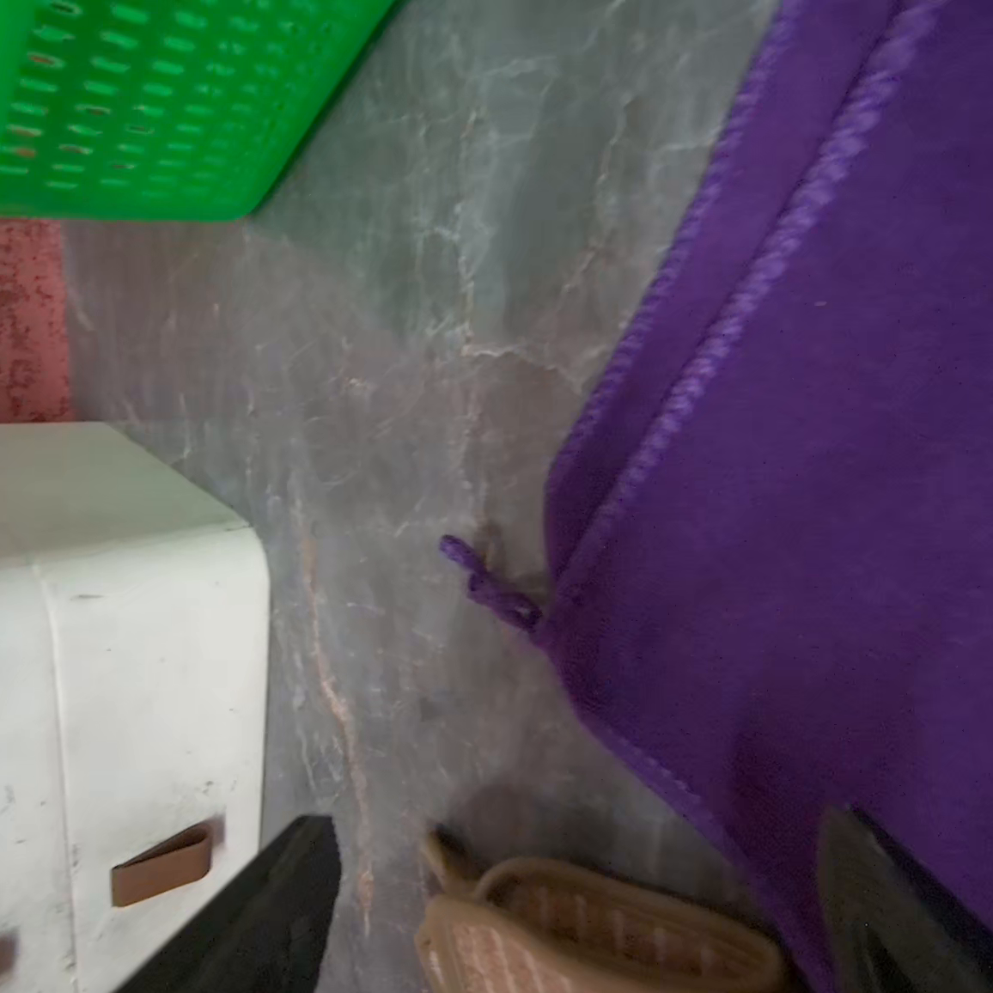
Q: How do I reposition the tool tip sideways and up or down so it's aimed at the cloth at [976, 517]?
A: right by 0.078 m; up by 0.036 m
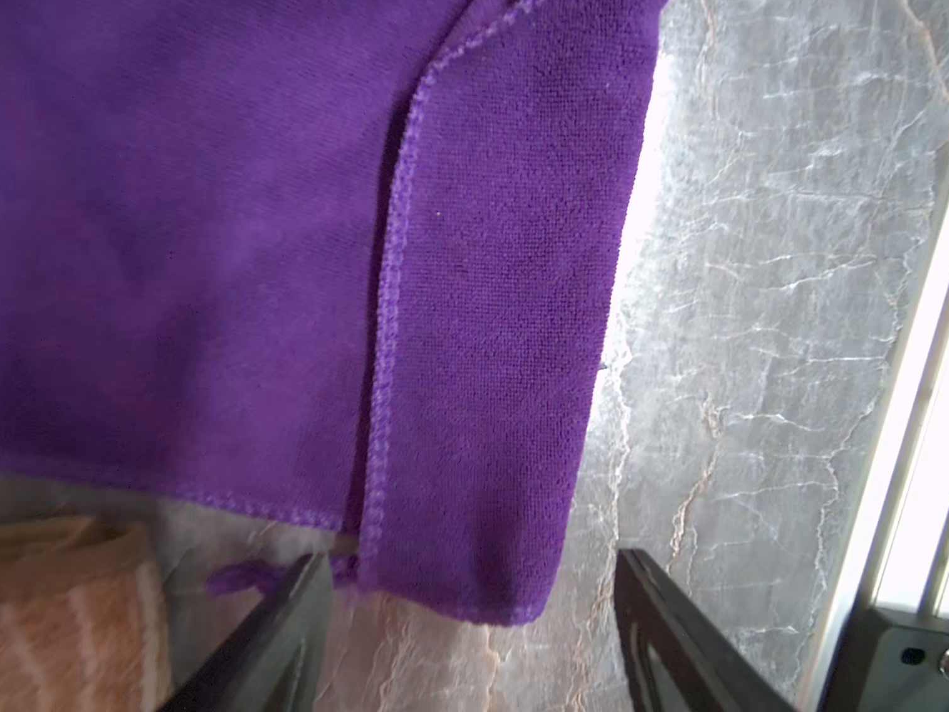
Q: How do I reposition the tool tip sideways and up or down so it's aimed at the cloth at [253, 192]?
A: left by 0.060 m; up by 0.068 m
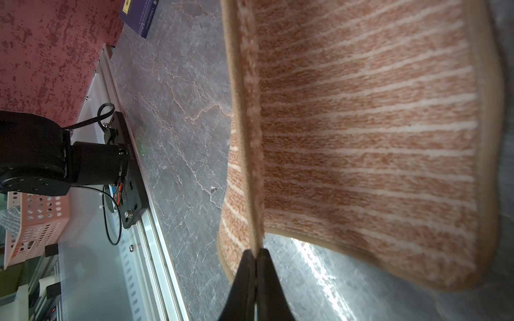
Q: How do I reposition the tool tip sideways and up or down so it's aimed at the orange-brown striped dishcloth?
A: right by 0.071 m; up by 0.075 m
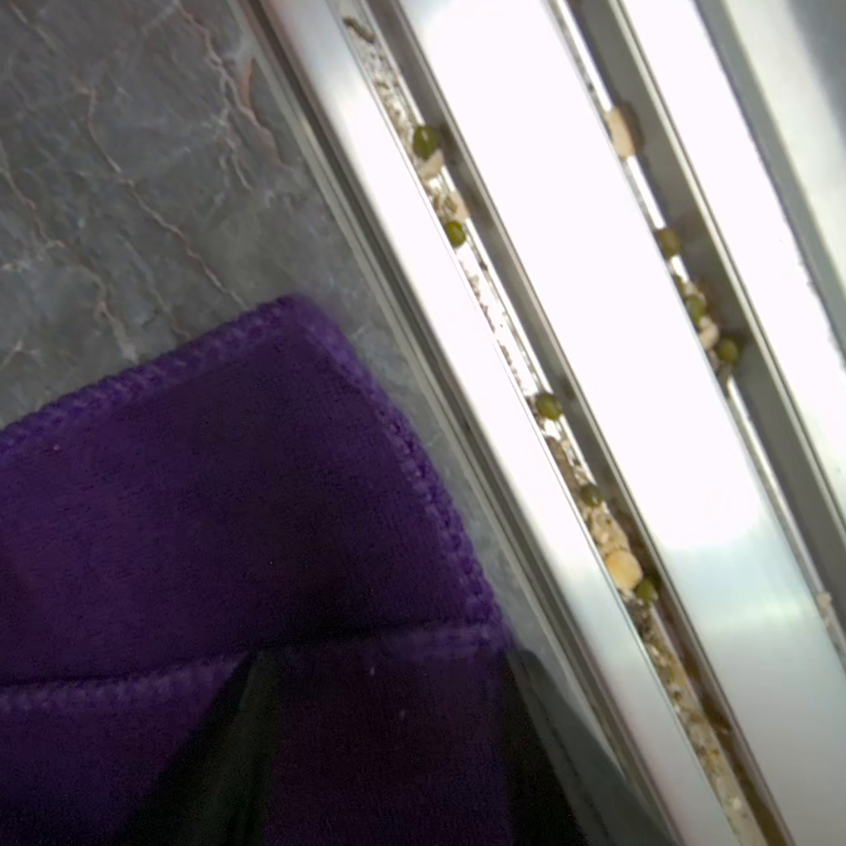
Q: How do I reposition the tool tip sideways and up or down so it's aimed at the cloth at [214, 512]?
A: left by 0.033 m; up by 0.024 m
